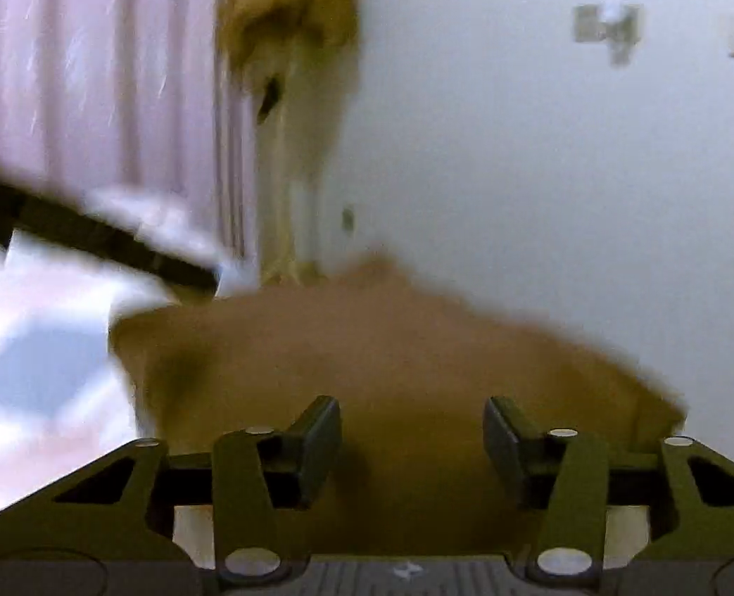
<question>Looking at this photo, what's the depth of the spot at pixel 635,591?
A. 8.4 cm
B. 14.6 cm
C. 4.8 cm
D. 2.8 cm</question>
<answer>C. 4.8 cm</answer>
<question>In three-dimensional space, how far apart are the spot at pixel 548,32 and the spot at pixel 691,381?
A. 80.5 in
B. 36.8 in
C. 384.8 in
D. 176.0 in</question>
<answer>B. 36.8 in</answer>
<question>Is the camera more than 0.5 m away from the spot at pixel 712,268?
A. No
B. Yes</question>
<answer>B. Yes</answer>
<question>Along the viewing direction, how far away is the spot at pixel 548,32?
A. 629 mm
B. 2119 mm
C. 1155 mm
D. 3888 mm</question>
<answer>C. 1155 mm</answer>
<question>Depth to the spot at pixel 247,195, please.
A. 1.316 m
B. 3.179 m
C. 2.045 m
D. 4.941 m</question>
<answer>C. 2.045 m</answer>
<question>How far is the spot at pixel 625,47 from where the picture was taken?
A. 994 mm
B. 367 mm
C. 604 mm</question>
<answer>A. 994 mm</answer>
